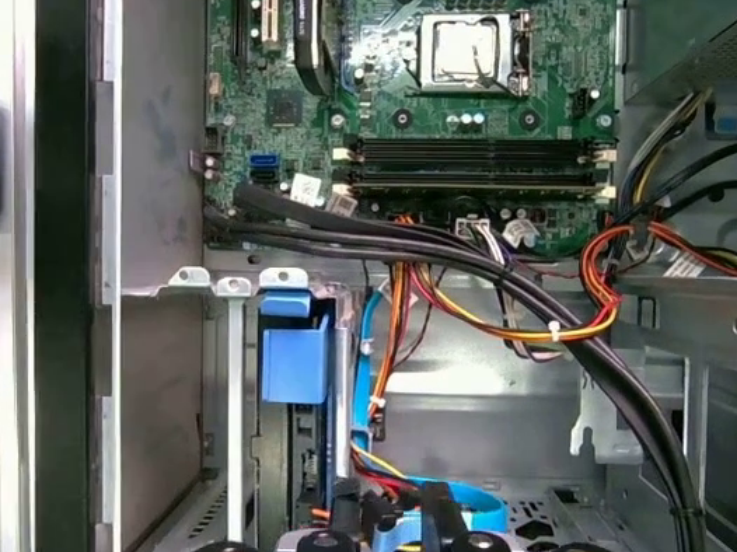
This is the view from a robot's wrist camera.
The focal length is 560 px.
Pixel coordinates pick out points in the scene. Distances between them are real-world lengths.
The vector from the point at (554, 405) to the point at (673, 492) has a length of 13.3 centimetres.
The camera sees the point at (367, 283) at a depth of 32.2 centimetres.
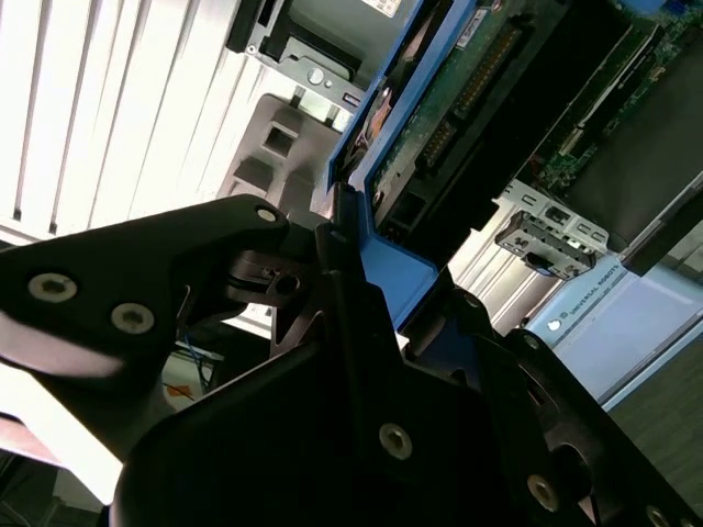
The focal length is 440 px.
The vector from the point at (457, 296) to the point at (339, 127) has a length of 36.5 centimetres.
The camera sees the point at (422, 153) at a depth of 12.9 centimetres.
